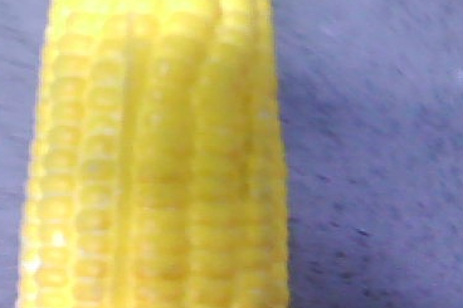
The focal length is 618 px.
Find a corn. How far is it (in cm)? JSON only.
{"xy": [158, 204], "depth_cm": 9.6}
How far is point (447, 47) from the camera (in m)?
0.224
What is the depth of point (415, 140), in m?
0.218
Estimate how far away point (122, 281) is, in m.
0.094
